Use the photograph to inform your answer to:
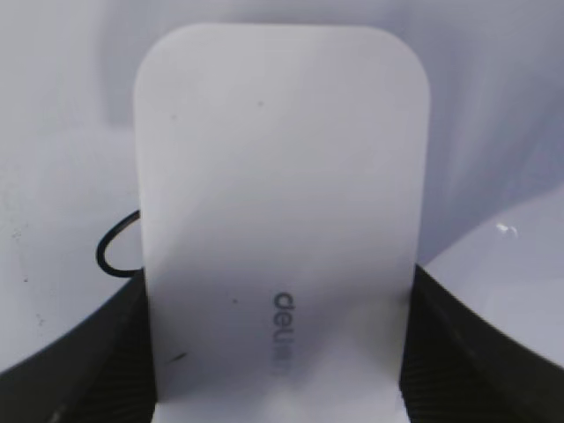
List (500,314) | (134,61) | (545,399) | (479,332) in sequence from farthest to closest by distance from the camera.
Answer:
(500,314) > (134,61) > (479,332) > (545,399)

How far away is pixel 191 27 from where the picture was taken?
0.280ft

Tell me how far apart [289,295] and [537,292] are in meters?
0.090

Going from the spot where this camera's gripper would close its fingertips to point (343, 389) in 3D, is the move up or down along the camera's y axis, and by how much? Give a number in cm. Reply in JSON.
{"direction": "down", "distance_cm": 2.3}

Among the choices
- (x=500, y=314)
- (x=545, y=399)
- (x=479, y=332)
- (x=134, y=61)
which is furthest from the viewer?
(x=500, y=314)

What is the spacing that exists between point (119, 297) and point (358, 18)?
0.287 ft

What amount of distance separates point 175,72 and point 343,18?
4.7cm

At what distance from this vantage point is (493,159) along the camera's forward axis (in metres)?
0.123

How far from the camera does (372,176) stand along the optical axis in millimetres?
93

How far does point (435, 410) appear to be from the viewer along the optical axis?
87 mm

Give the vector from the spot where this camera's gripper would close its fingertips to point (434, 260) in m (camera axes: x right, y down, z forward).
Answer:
(0.044, -0.007, 0.003)

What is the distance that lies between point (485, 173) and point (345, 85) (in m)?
0.060

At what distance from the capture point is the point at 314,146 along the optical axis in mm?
91

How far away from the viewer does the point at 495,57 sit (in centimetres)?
11.3

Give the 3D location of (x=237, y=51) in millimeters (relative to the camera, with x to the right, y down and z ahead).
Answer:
(-9, -29, 86)

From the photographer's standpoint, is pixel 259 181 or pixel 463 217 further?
pixel 463 217

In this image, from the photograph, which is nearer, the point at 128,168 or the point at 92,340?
the point at 92,340

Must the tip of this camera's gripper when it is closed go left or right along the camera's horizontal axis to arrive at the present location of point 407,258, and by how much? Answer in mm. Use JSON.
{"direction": "right", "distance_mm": 29}

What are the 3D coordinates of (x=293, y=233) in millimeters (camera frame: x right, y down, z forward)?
(2, 8, 94)

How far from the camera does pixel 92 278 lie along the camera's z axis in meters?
0.134

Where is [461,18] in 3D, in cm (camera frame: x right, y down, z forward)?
(4.5, -4.5, 11.0)

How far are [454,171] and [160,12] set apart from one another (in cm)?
9.0

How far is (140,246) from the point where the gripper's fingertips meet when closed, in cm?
4.4

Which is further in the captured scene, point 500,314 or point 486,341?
point 500,314

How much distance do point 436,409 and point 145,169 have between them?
76 millimetres

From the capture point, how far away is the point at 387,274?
99 millimetres

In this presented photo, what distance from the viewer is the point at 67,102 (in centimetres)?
11.5
